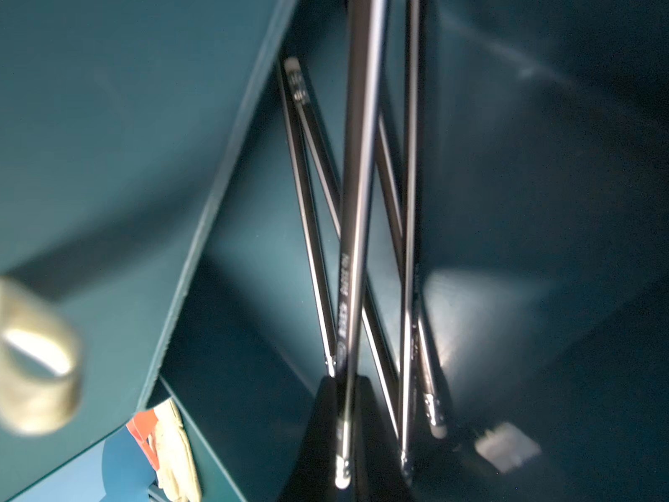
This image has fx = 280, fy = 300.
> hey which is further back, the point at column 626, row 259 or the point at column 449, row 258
The point at column 449, row 258 is farther.
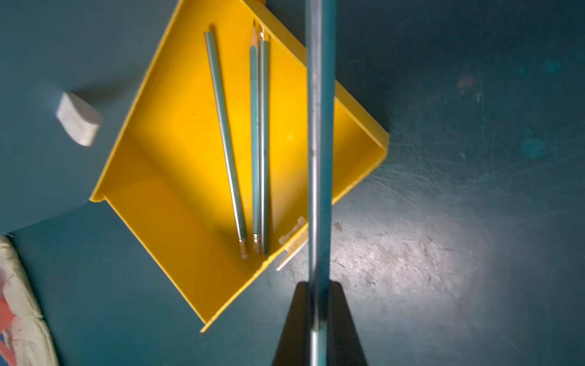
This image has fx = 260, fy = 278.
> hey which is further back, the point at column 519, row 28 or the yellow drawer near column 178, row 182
The yellow drawer near column 178, row 182 is farther.
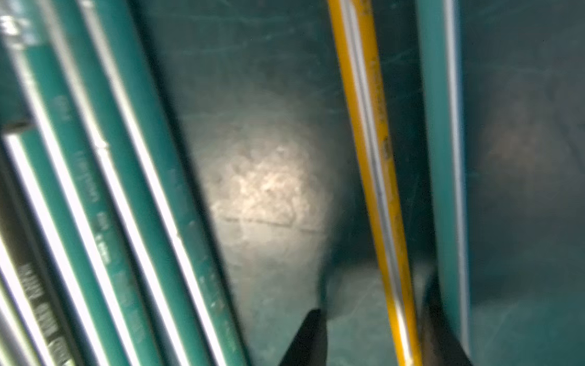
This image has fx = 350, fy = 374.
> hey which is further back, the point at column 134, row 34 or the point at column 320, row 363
The point at column 320, row 363 is farther.
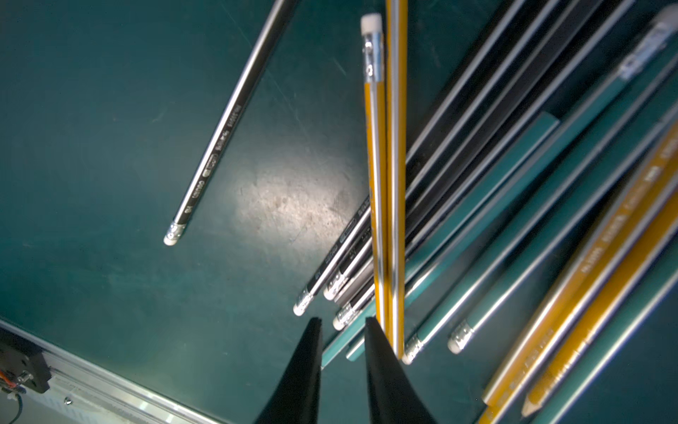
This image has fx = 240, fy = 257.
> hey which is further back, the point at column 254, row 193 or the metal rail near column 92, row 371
The metal rail near column 92, row 371 is farther.
